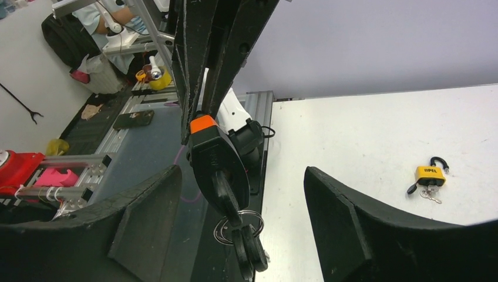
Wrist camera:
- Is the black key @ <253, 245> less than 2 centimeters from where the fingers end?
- No
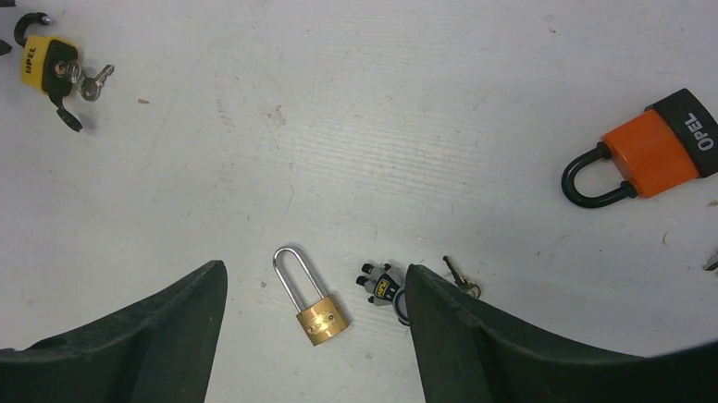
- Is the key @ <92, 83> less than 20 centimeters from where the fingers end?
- No
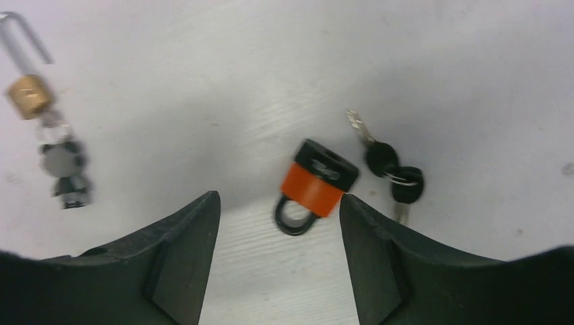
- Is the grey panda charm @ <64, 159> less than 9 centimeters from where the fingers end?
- No
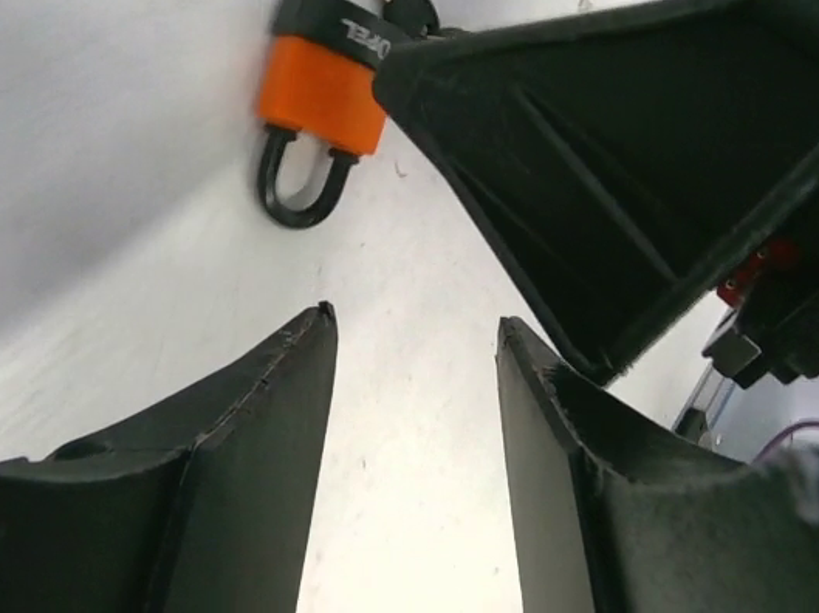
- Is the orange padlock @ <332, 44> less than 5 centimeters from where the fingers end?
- No
